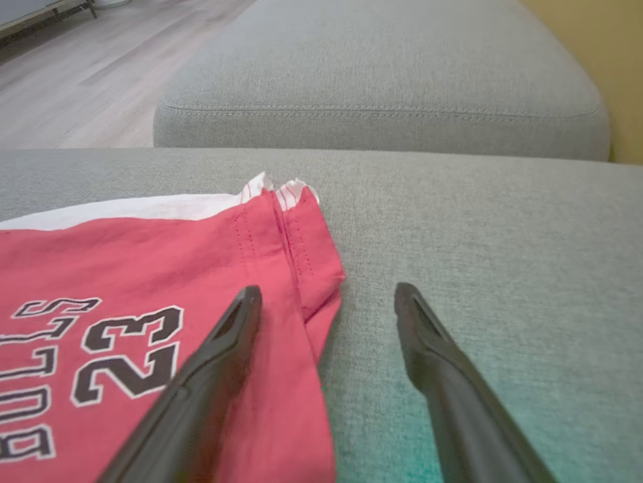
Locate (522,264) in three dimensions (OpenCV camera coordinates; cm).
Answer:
(9.0, 1.0, 14.5)

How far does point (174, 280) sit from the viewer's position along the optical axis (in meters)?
0.14

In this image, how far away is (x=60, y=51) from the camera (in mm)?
1880

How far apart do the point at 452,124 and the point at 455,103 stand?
0.071 feet

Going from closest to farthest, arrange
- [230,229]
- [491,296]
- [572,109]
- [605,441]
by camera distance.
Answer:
[605,441] < [491,296] < [230,229] < [572,109]

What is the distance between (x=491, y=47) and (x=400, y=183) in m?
0.34

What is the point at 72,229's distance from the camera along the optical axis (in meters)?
0.16

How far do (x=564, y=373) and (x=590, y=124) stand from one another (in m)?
0.36

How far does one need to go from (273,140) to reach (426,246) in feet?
0.92

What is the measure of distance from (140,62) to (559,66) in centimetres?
177.8

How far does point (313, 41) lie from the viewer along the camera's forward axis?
43.9 centimetres

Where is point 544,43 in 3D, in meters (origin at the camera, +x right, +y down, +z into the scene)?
(0.296, -0.262, 0.444)

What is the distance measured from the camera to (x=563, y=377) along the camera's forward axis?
0.358 feet

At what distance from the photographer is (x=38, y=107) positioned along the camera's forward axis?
133.9 centimetres

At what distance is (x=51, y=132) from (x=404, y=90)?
1335 mm

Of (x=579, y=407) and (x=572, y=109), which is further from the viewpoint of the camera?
(x=572, y=109)

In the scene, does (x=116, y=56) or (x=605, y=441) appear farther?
(x=116, y=56)

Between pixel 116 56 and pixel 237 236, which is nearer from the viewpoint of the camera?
pixel 237 236

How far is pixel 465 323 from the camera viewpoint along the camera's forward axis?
0.412ft

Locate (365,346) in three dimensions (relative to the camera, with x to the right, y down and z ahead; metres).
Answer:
(0.016, 0.039, 0.120)

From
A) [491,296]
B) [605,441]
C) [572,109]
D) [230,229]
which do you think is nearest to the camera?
[605,441]

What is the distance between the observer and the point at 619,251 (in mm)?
149

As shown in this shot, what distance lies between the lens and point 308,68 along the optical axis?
1.306 ft
